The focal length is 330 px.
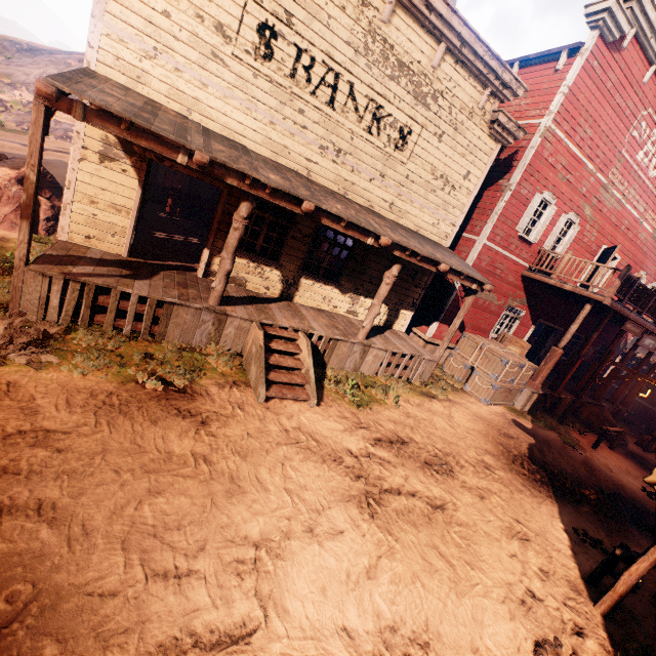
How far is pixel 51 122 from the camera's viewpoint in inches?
1046

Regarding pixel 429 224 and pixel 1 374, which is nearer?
pixel 1 374

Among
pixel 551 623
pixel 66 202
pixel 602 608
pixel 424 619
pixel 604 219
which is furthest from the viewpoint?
pixel 604 219

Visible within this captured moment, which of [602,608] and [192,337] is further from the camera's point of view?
[192,337]

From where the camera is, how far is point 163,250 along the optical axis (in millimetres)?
9109

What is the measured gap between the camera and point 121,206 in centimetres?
705

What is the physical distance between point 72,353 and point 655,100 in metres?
19.5

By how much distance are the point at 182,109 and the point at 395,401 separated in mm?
8084

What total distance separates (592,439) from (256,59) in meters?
16.6

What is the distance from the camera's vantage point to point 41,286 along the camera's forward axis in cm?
555

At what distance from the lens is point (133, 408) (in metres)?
4.85

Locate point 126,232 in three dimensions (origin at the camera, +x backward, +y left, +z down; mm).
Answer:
(-7285, 4474, -2129)

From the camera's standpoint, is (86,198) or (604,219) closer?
(86,198)

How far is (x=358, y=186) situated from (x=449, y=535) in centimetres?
810

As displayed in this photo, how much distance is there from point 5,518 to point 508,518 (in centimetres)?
723

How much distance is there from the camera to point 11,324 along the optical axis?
522 centimetres

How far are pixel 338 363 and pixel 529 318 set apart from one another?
10800 mm

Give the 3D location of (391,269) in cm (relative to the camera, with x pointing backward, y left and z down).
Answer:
(-841, -162, -151)

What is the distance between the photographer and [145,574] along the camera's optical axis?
3.05 meters

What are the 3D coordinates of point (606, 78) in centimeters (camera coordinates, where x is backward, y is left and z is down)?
(-1070, -908, -814)

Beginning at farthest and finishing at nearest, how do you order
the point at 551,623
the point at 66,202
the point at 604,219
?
1. the point at 604,219
2. the point at 66,202
3. the point at 551,623

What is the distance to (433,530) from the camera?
16.6 feet

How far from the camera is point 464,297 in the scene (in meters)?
10.1
